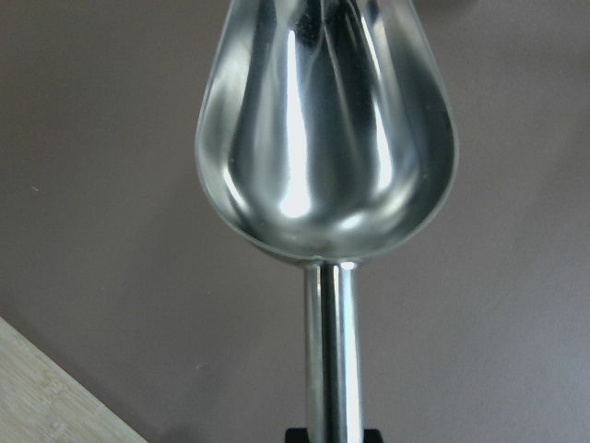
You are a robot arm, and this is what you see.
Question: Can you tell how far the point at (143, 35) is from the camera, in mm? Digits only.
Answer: 347

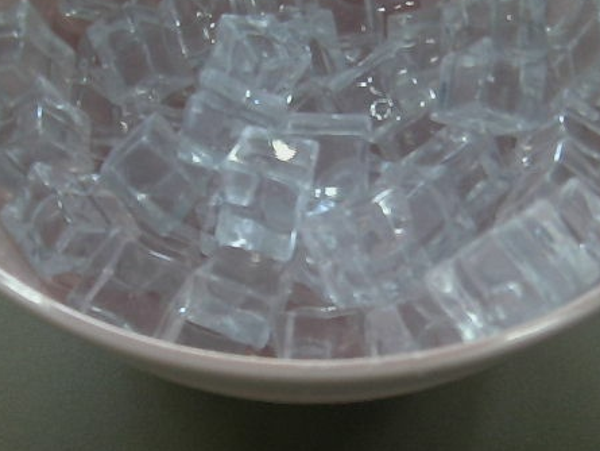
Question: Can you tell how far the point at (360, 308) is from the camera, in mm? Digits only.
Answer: 150

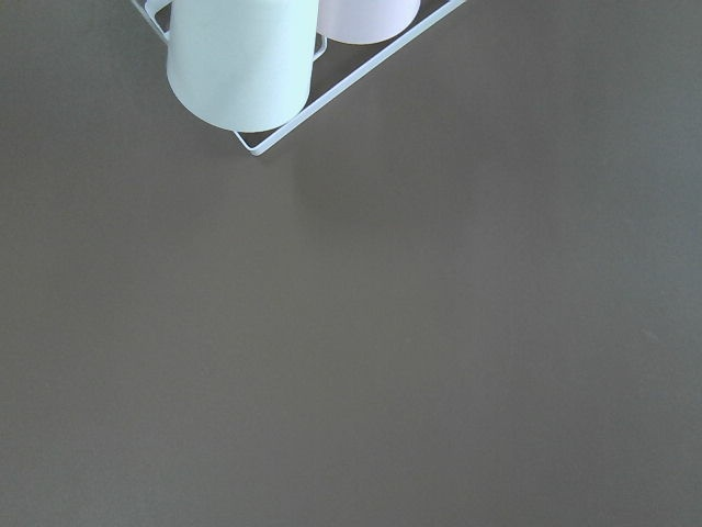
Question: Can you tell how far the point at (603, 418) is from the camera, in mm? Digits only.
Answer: 308

